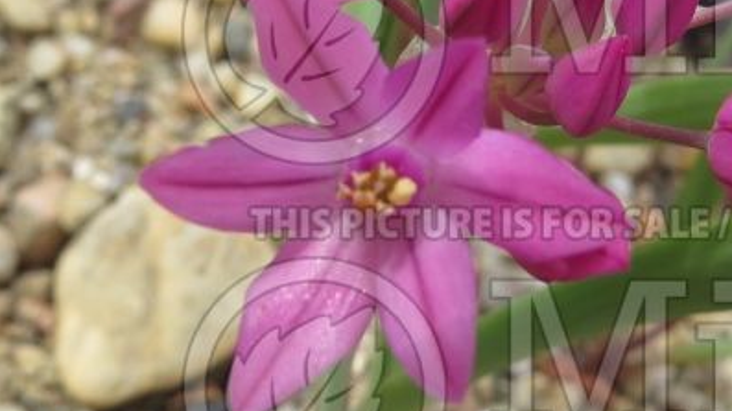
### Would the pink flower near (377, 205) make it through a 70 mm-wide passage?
Yes

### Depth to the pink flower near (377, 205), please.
About 0.114 m.

